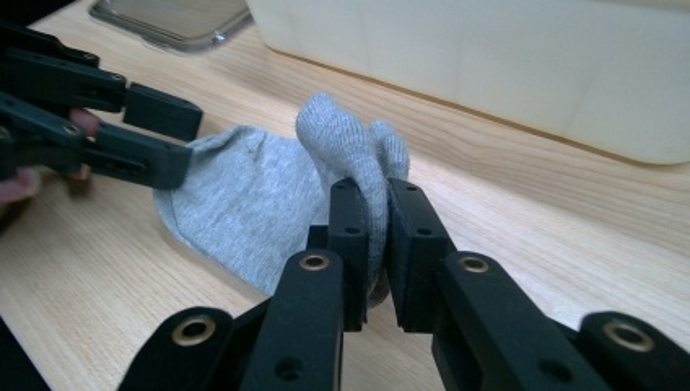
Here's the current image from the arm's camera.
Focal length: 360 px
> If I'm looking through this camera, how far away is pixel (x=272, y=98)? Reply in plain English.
It's about 23.6cm away.
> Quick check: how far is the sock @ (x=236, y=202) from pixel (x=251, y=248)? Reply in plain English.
Close to 2.8cm.
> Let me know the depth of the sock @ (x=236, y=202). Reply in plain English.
Depth: 17.9cm.
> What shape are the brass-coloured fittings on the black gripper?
They are round rings with a hole in the middle.
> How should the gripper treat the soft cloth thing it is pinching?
Hold it firmly enough that it doesn't slip, and lift it slowly so it doesn't snag or stretch.
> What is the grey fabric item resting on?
A light wooden tabletop
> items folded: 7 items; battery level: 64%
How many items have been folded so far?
7 items
